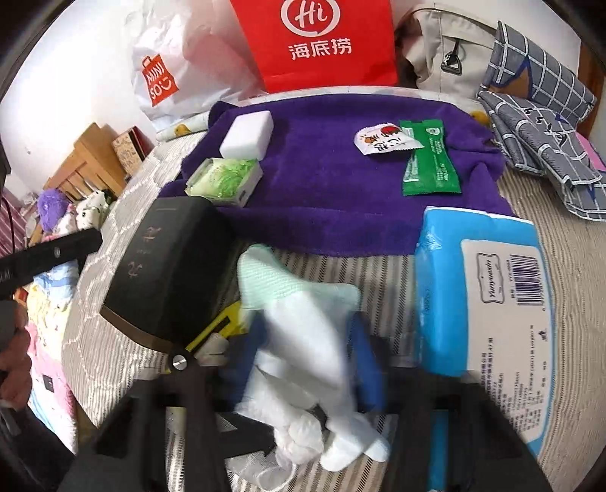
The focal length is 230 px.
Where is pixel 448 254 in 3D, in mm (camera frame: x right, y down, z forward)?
(73, -1, 106)

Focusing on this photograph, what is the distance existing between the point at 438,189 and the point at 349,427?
0.191 metres

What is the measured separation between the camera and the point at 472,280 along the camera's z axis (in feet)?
0.314

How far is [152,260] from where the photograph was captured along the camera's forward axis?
0.468ft

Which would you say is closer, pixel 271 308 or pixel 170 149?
pixel 271 308

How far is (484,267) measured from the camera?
0.316 ft

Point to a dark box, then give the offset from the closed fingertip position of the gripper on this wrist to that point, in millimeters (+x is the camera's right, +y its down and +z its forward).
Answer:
[171,273], offset (-95, -25, 11)

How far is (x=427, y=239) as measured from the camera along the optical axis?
0.397ft

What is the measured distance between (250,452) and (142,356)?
5.85 inches

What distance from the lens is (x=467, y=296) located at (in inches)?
3.67

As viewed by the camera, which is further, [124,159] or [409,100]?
[124,159]

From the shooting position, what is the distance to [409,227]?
0.477ft

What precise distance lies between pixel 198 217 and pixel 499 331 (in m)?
0.204

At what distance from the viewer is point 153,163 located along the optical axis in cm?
35.9

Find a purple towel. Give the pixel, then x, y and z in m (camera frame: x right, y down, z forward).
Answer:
(322,182), at (0.014, -0.073, 0.220)

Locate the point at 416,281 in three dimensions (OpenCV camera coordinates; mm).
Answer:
(82, 19, 162)

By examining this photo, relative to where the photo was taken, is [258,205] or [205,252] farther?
[258,205]

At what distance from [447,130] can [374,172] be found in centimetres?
11.4

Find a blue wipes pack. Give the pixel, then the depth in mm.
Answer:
[481, 295], 91 mm

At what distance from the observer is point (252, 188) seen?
8.95 inches
